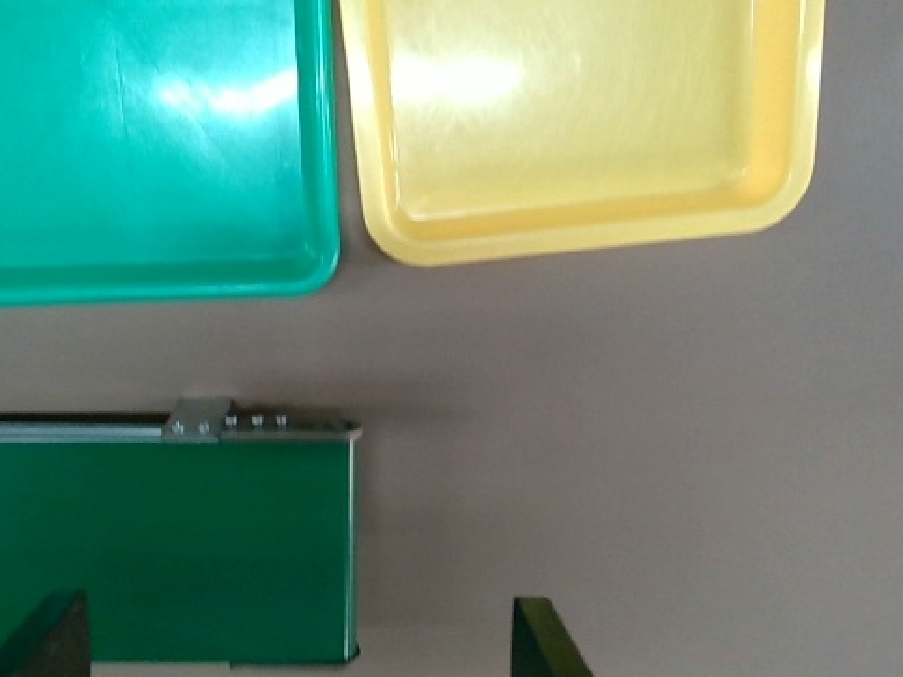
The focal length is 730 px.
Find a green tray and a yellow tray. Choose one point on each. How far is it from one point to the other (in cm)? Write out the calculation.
Green tray: pixel (107, 66), depth ≈ 42.5 cm
Yellow tray: pixel (584, 72), depth ≈ 42.8 cm
Gap in the image plane ≈ 28.2 cm
Depth gap = 42.8 - 42.5 = 0.3 cm
Distance = √(gap in the image plane² + depth gap²) = √(28.2² + 0.3²) = 28.2 cm
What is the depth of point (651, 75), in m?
0.429
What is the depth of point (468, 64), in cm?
42.6
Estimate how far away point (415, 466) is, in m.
0.495
